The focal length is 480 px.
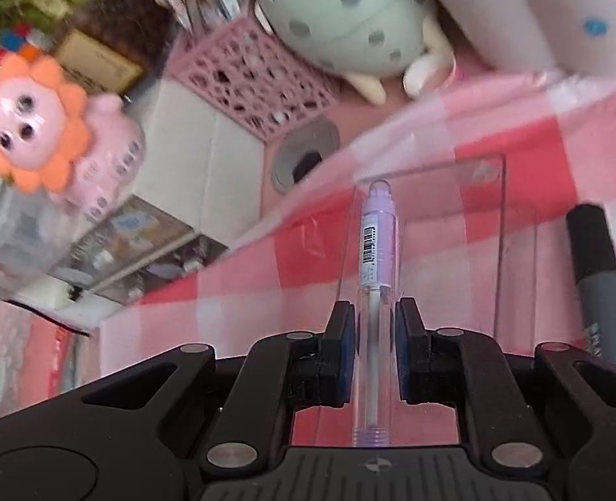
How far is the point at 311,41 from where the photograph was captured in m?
0.239

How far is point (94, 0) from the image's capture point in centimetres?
25.0

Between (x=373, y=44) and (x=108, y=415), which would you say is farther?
(x=373, y=44)

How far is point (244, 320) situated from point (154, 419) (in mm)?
212

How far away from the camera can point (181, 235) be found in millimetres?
284

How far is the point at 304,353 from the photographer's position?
4.03 inches

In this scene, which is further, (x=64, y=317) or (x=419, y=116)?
(x=64, y=317)

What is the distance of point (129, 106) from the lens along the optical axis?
0.297 metres

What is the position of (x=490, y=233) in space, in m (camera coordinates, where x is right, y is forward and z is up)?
(0.082, 0.207, 0.007)

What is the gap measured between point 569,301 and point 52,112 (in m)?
0.261

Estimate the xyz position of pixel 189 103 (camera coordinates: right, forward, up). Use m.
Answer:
(-0.080, 0.301, 0.094)

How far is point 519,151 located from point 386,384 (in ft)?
0.459

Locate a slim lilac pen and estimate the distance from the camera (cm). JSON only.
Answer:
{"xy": [375, 243], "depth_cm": 15.6}

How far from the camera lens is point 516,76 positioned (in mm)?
220

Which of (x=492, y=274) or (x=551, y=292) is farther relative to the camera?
(x=492, y=274)

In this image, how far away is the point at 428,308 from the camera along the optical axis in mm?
216

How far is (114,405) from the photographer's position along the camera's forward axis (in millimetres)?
77

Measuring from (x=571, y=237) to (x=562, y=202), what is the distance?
0.025 metres
